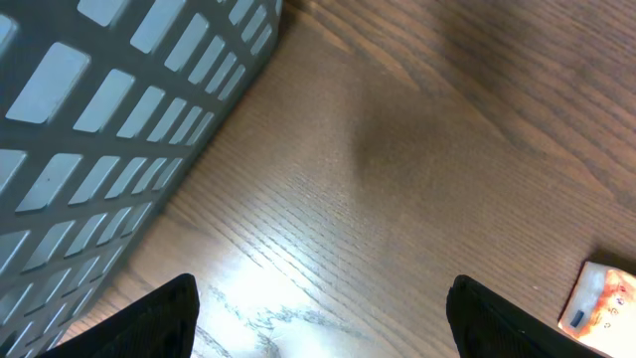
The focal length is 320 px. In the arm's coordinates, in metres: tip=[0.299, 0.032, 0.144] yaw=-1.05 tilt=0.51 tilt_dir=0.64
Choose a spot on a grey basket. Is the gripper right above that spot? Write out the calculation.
Grey basket: at (129, 73)
Spot straight below the gripper: (332, 232)
Error right in the image ≈ -0.071 m
Error up in the image ≈ 0.074 m
Image right, in the arm's axes = (cos(yaw), sin(yaw)) = (cos(-1.05), sin(-1.05)) = (0.498, -0.867)
Image up, in the arm's axes = (-sin(yaw), cos(yaw)) = (0.867, 0.498)
Move = error right × image right + error up × image up = -0.071 × (0.498, -0.867) + 0.074 × (0.867, 0.498) = (0.029, 0.098) m
New position = tip + move = (0.299, 0.032) + (0.029, 0.098) = (0.328, 0.130) m
Distance to move = √(0.029² + 0.098²) = 0.102 m
Lined up (within 0.02 m)? 0.102 ≥ 0.02, so no
